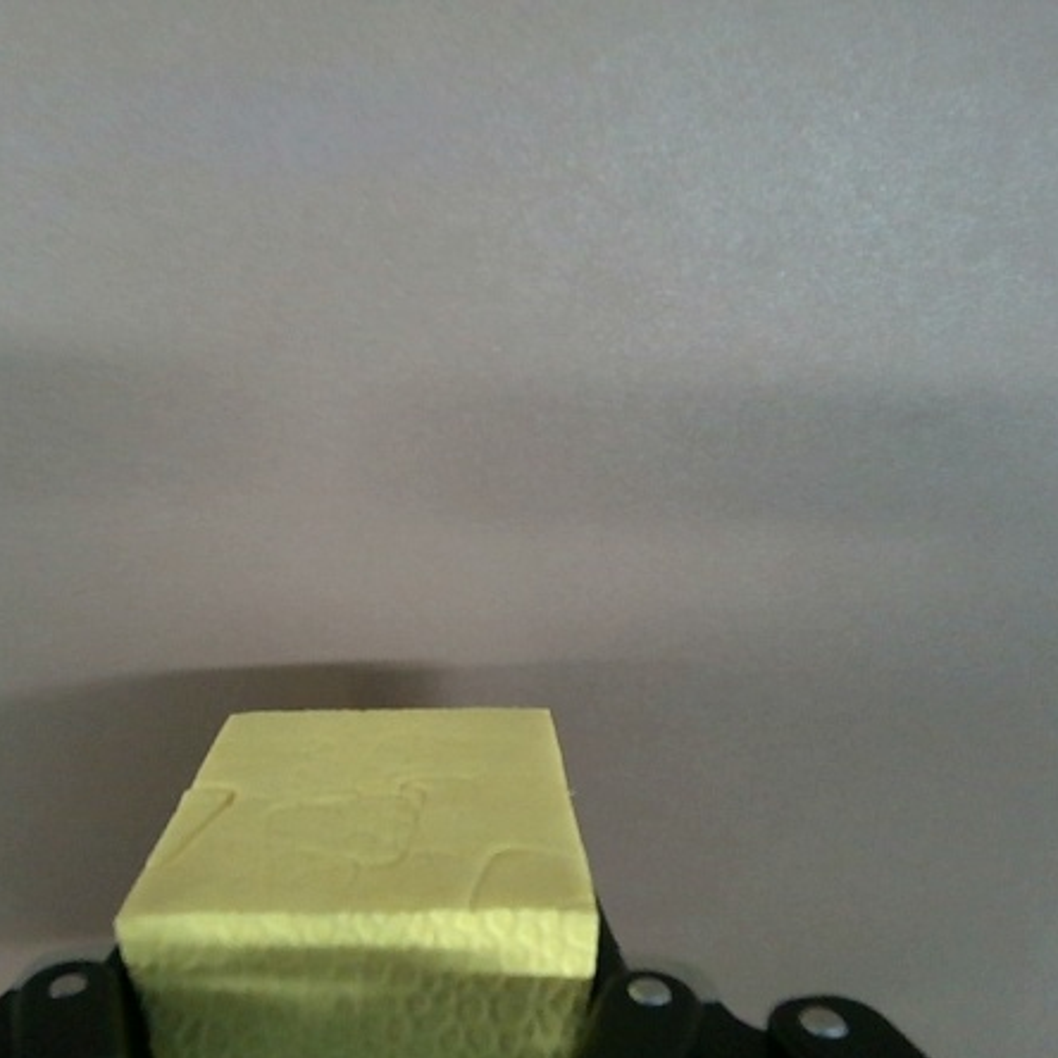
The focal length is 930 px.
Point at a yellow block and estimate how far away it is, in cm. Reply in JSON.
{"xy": [356, 923], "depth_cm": 11.0}
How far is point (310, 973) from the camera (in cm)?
11.1
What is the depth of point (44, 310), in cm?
17.9
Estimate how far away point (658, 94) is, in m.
0.180
